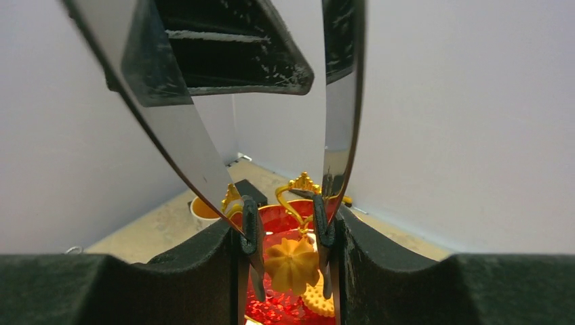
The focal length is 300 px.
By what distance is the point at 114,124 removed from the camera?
600mm

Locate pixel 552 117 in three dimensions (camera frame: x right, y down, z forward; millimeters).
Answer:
(398, -77, 446)

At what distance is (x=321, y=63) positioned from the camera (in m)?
0.630

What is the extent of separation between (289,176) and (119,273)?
80.2 cm

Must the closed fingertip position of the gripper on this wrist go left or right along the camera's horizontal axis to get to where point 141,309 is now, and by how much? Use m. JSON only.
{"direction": "left", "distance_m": 0.018}

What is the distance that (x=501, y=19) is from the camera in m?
0.436

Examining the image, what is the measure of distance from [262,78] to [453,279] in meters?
0.116

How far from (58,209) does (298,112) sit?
54.4 cm

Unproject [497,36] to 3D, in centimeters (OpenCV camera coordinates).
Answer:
(31.4, -20.2, 44.7)

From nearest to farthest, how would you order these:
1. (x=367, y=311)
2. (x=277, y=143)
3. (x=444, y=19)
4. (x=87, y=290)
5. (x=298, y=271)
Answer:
1. (x=87, y=290)
2. (x=367, y=311)
3. (x=298, y=271)
4. (x=444, y=19)
5. (x=277, y=143)

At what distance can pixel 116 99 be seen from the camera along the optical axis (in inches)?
23.22

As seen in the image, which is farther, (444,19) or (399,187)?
(399,187)

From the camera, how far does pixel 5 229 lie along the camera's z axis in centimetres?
51.4

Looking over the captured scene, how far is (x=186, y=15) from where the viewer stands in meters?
0.107

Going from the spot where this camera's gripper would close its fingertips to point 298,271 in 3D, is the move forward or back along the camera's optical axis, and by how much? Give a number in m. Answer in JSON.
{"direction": "back", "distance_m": 0.032}

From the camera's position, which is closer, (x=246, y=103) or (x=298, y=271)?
(x=298, y=271)

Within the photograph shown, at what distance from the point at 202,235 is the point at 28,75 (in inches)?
22.81

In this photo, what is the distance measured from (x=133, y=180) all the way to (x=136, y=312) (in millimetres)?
724

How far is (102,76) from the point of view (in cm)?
55.7

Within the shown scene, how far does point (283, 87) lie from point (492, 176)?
1.761 ft

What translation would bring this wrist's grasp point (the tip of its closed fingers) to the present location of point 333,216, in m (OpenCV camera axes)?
(0.016, 0.003, -0.043)

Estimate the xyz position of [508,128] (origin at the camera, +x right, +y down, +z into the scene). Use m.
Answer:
(0.359, -0.064, 0.486)

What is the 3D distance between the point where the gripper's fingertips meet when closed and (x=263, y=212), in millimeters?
192

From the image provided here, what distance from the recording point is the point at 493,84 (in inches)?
18.67

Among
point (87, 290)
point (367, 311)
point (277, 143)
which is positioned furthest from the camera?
point (277, 143)

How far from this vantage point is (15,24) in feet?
1.459
